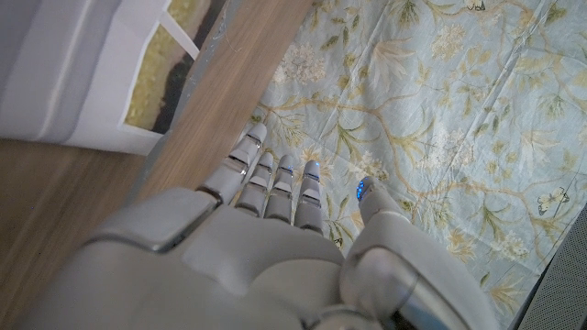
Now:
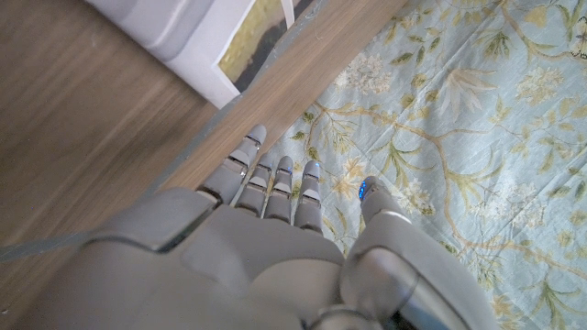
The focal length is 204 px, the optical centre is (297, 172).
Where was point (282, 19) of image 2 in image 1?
[184, 54]
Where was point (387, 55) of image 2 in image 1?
[316, 42]
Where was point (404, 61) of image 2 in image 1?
[332, 45]
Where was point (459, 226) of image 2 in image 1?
[410, 182]
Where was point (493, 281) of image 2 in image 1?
[447, 219]
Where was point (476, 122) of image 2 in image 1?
[405, 87]
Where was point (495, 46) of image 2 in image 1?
[406, 14]
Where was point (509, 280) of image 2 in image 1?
[458, 214]
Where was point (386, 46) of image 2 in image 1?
[313, 33]
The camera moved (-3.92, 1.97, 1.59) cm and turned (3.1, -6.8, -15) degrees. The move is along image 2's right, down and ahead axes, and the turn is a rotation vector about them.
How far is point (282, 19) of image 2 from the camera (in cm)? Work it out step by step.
In image 1: (184, 54)
Lens distortion: small, but non-square pixels can throw off triangulation
Depth ≈ 18.9 cm
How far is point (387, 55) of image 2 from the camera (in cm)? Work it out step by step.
In image 1: (316, 42)
Lens distortion: small, but non-square pixels can throw off triangulation
Depth ≈ 49.6 cm
